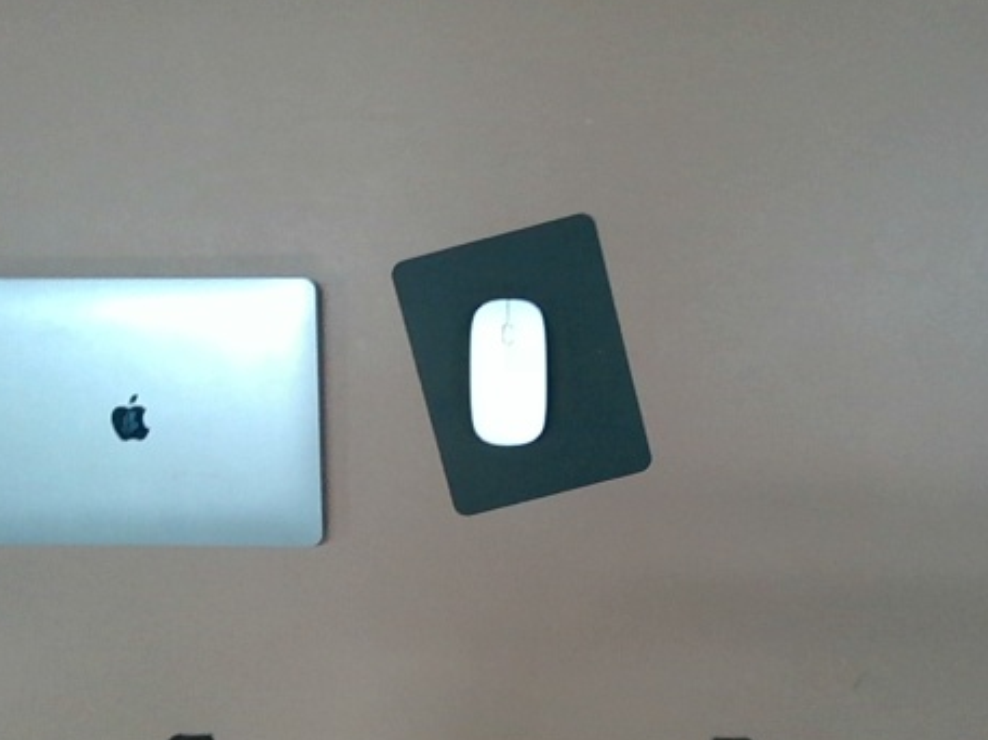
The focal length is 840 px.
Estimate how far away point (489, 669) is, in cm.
69.8
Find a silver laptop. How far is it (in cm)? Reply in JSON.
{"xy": [122, 410], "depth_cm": 66.0}
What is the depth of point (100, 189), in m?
0.65
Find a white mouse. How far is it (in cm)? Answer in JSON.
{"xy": [504, 329], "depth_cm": 64.2}
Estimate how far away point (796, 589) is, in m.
0.69
